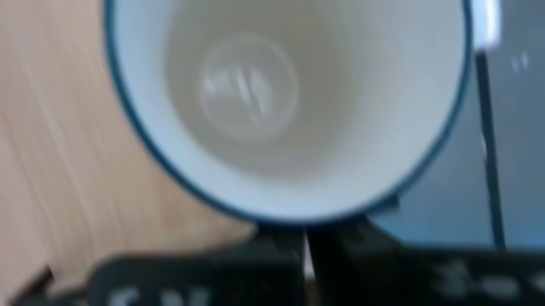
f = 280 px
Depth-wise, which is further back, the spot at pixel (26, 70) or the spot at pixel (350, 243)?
the spot at pixel (26, 70)
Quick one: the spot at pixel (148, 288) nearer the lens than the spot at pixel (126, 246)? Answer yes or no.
yes
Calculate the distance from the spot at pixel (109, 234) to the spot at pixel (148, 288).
~0.148 metres
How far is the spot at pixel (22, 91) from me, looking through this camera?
~0.142 metres
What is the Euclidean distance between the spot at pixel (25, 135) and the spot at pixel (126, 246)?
~0.080 metres
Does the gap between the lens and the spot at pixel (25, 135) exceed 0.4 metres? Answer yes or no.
no
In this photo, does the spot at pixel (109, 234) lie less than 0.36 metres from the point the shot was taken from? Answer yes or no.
yes
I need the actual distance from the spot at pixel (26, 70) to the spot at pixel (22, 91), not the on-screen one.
~0.012 metres
